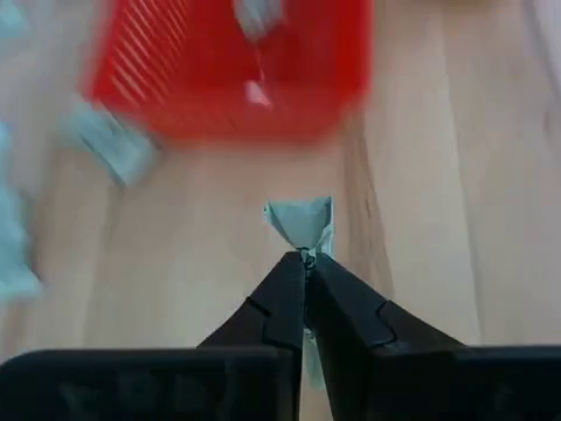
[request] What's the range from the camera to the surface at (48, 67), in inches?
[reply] 9.1
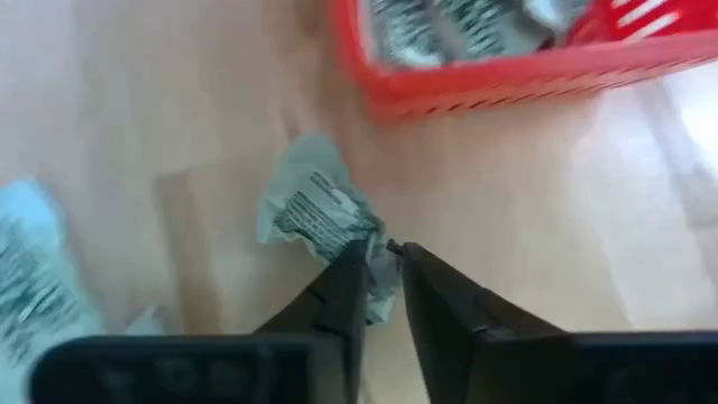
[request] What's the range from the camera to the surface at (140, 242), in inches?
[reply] 3.6
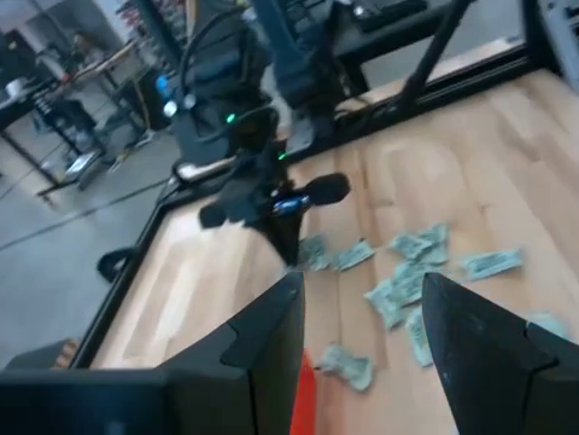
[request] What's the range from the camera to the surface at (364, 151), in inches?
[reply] 24.8
